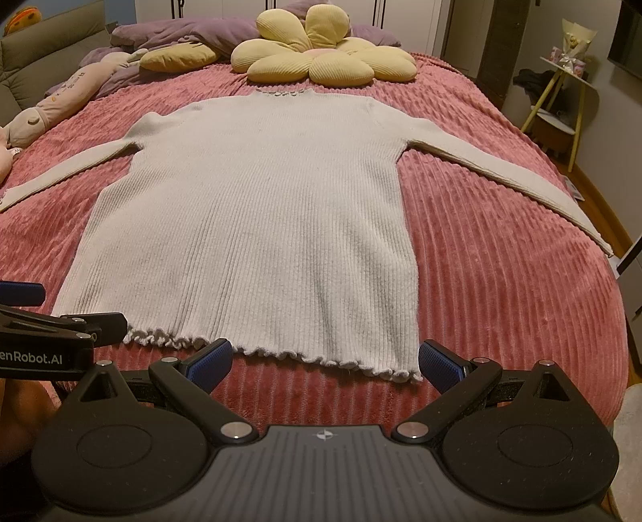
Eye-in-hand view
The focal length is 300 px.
- camera proximity pixel <525, 51> vs the purple quilt located at <188, 34>: purple quilt located at <188, 34>
- bed (x, y): <501, 249>
- lens-to-pixel <402, 105> distance (mm): 523
- the cream ribbed sweater located at <249, 224> observed depth (mm): 292
- yellow flower-shaped cushion (x, y): <321, 60>
